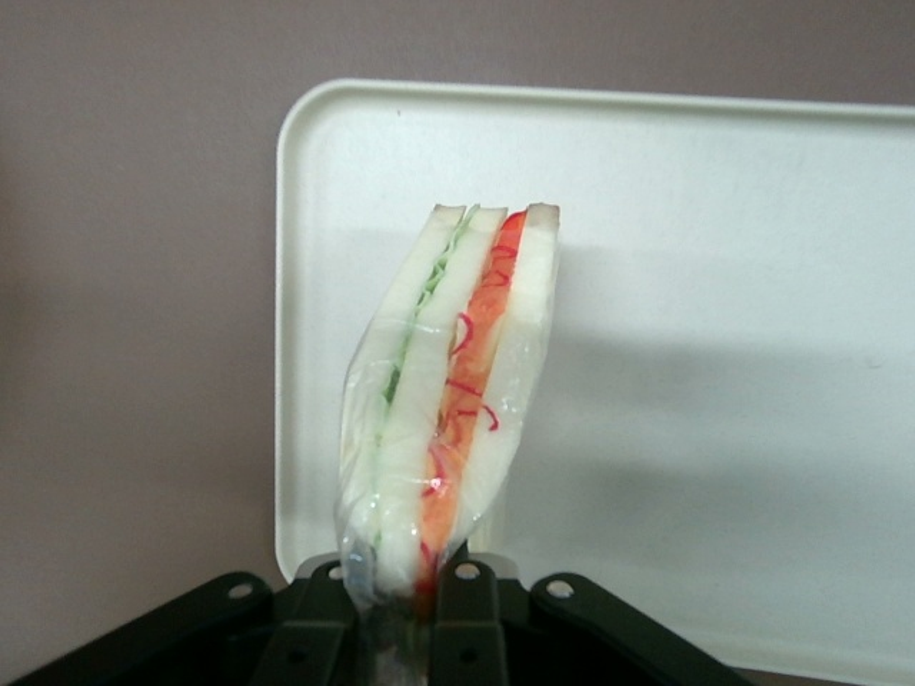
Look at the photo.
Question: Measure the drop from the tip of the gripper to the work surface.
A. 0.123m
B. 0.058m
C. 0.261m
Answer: A.

